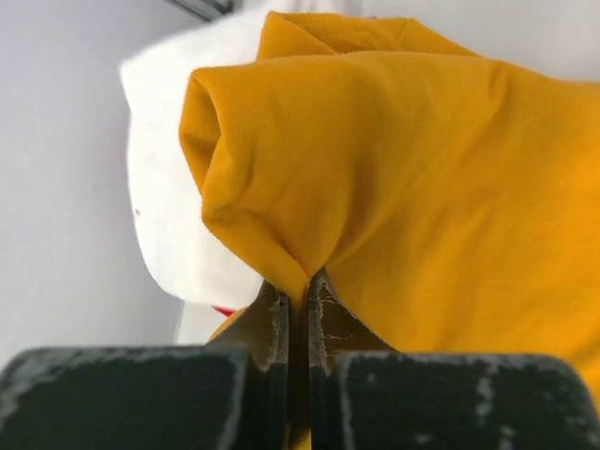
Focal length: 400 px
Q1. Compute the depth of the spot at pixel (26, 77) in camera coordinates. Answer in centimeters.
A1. 37.3 cm

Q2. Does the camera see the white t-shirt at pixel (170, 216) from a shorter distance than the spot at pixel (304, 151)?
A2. no

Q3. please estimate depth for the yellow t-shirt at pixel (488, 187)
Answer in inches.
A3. 6.9 in

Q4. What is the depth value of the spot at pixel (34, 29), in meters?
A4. 0.370 m

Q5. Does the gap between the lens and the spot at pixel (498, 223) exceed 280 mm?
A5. no

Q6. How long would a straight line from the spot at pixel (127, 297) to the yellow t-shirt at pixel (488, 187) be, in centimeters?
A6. 43.4 cm

